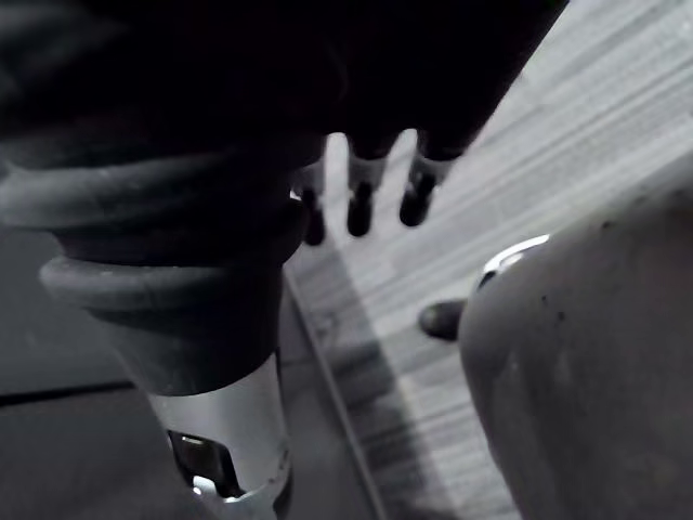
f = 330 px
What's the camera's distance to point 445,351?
548 mm
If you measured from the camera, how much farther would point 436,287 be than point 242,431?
486 mm
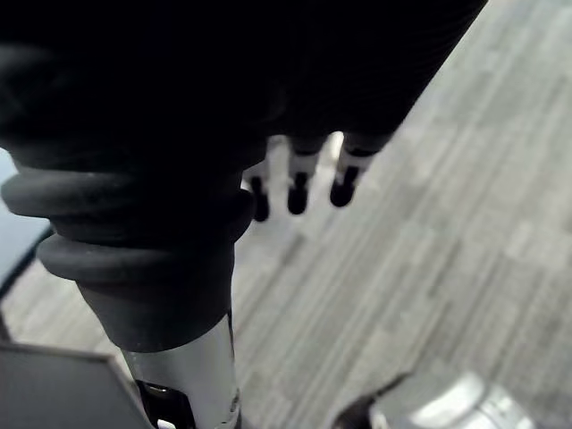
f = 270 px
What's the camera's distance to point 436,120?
650 mm
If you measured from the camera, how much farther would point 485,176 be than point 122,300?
488 mm
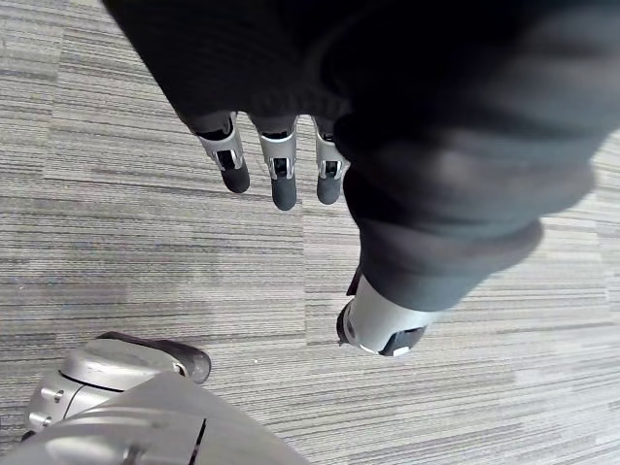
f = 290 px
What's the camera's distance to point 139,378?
252 mm
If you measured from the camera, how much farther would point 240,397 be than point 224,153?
354 mm
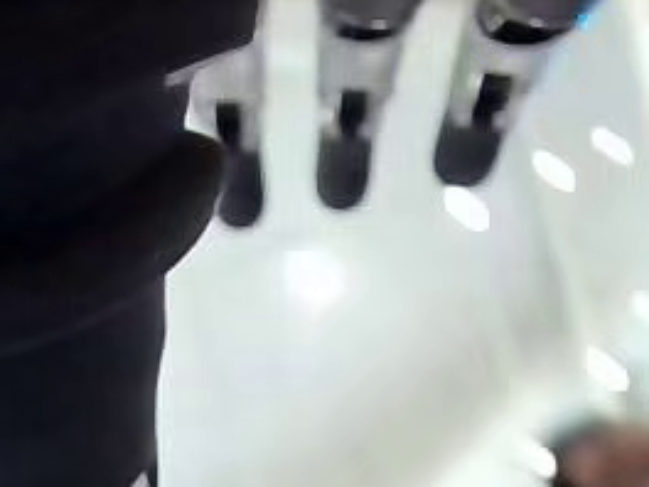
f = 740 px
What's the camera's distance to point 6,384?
62 mm
